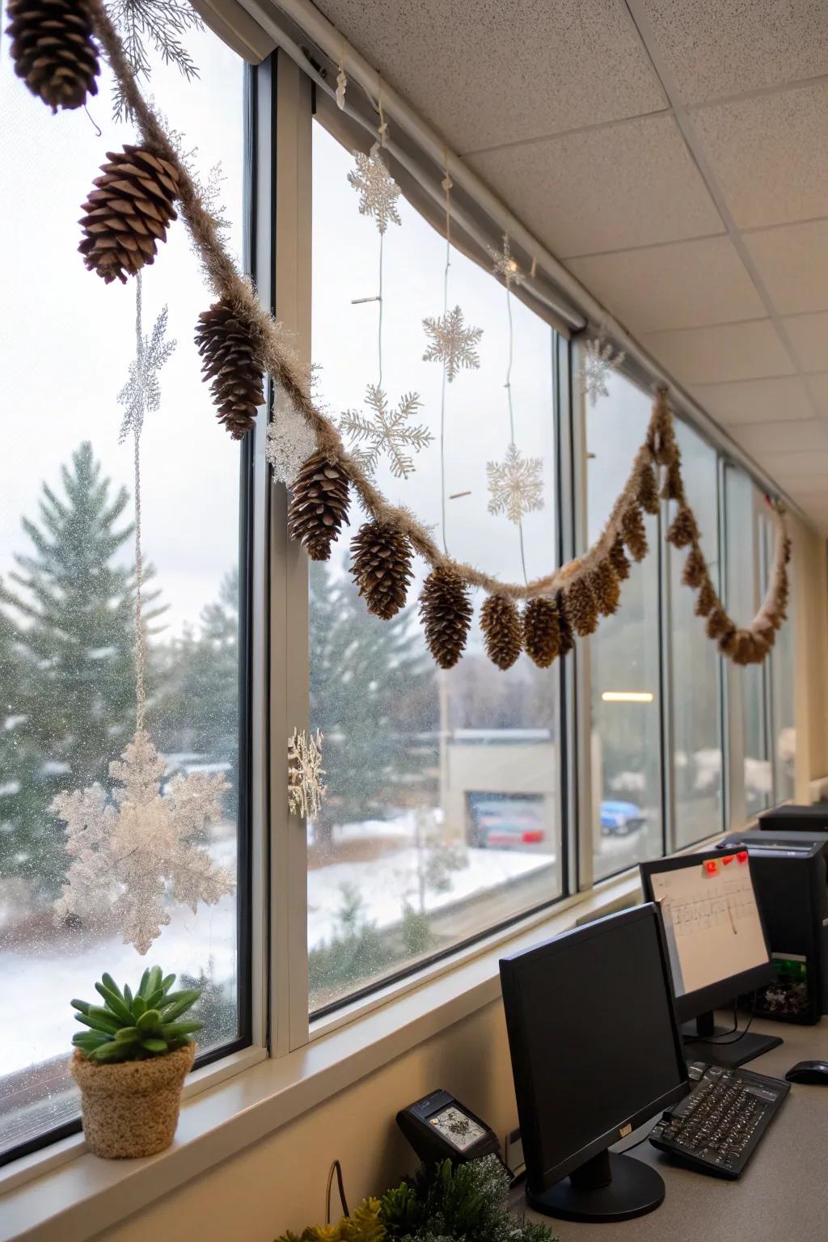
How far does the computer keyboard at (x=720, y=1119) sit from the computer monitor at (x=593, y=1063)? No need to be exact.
0.3 m.
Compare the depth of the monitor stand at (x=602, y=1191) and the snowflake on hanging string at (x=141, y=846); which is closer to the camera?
The snowflake on hanging string.
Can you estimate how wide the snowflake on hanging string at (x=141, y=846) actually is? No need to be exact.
0.2 m.
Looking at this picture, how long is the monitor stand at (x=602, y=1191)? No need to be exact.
0.2 m.
